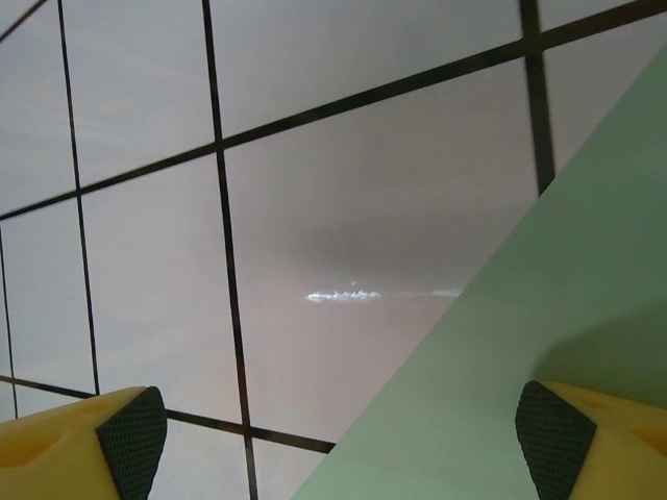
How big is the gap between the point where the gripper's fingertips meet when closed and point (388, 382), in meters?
0.02

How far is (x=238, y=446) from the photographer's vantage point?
0.14 m

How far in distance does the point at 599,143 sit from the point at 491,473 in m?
0.08

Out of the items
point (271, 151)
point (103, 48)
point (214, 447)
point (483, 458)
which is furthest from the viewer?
point (103, 48)

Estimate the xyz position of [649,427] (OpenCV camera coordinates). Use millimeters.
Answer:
(54, 29, 69)

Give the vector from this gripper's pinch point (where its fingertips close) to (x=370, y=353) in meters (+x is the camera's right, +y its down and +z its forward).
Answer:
(0.008, -0.007, 0.021)

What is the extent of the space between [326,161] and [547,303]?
0.222 ft

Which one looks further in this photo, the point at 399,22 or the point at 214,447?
the point at 214,447

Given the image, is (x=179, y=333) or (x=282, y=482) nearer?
(x=282, y=482)

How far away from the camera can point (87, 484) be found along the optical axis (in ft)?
0.22

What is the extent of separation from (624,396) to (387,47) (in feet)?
0.32

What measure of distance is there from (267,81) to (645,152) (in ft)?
0.33

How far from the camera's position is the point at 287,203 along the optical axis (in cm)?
12.7

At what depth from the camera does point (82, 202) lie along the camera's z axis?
0.19m

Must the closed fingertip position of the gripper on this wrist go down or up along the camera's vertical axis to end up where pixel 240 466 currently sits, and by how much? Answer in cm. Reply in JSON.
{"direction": "down", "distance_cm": 4.1}

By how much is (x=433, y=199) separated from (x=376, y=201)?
1.6cm

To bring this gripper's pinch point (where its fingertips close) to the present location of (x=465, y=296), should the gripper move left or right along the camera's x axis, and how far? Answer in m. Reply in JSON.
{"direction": "right", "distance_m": 0.030}

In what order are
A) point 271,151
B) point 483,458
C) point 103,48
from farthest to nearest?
point 103,48 > point 271,151 > point 483,458

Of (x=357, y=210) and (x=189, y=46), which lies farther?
(x=189, y=46)

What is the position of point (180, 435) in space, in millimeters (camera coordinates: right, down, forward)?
(-61, 72, 163)

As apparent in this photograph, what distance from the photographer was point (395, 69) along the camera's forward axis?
10.5 cm

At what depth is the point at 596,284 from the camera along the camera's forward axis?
8.4 centimetres

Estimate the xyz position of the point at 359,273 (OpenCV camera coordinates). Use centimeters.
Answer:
(0.7, 0.5, 11.5)

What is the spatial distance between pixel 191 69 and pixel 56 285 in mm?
141

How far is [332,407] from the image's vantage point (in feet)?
0.40

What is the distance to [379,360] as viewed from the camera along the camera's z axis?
0.11m

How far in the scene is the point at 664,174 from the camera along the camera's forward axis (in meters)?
0.08
